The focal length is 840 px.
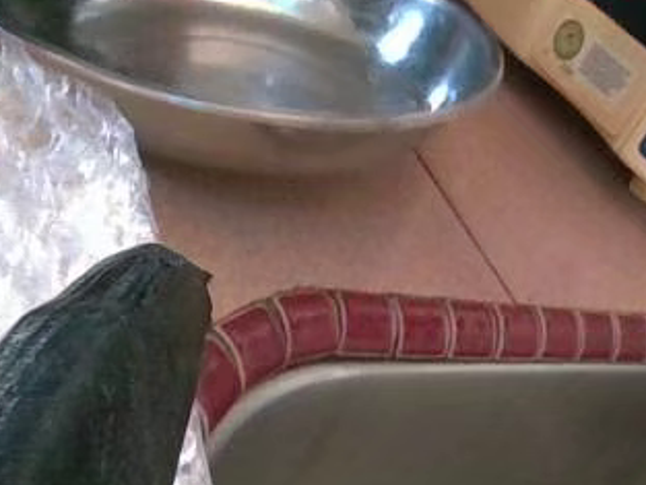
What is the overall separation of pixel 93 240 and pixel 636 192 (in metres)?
0.312

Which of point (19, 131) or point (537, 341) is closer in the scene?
point (19, 131)

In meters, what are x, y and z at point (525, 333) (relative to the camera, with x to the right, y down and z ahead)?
(0.067, 0.030, 0.265)

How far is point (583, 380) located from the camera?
0.285 meters

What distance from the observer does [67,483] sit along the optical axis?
0.218 ft

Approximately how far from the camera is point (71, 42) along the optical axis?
0.882 feet

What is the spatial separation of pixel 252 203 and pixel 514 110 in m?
0.208

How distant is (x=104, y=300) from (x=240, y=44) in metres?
0.243

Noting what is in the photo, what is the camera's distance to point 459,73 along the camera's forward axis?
0.961ft

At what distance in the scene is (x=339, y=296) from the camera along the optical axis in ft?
0.765

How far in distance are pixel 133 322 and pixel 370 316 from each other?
0.156 meters

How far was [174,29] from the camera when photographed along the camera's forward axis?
0.305 meters

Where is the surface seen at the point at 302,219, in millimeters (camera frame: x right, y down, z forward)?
(-6, -7, 260)

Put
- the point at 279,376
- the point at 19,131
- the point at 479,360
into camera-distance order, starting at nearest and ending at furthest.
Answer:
the point at 19,131
the point at 279,376
the point at 479,360

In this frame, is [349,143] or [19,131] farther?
[349,143]

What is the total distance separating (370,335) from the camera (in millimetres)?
232

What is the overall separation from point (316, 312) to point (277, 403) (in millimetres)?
26

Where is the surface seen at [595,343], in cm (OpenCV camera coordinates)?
(9.6, 3.6, 28.1)

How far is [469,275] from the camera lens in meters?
0.275

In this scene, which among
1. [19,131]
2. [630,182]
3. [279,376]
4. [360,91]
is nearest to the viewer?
[19,131]

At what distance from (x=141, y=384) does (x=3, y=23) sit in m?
0.178

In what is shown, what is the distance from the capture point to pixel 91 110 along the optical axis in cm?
16.9

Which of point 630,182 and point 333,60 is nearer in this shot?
point 333,60
